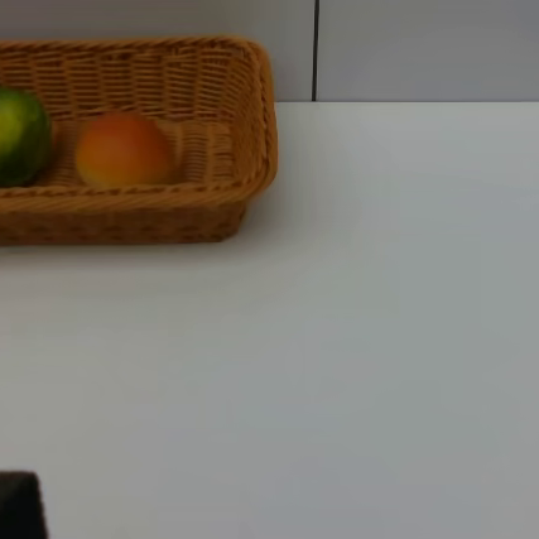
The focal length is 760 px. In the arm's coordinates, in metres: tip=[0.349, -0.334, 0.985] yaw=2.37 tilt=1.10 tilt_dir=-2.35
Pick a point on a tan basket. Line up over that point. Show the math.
Tan basket: at (169, 215)
Where the gripper would land: below the image
Gap right in the image ≈ -0.098 m
Gap up in the image ≈ 0.322 m
Image right, in the arm's axes = (cos(yaw), sin(yaw)) = (cos(2.37), sin(2.37)) = (-0.717, 0.697)
Image up, in the arm's axes = (-sin(yaw), cos(yaw)) = (-0.697, -0.717)
Move = gap right × image right + gap up × image up = -0.098 × (-0.717, 0.697) + 0.322 × (-0.697, -0.717) = (-0.154, -0.299) m
New position = tip + move = (0.349, -0.334) + (-0.154, -0.299) = (0.195, -0.633) m
Distance to move = √((-0.154)² + (-0.299)²) = 0.336 m
Lined up before moving (within 0.02 m)? 0.336 ≥ 0.02, so no
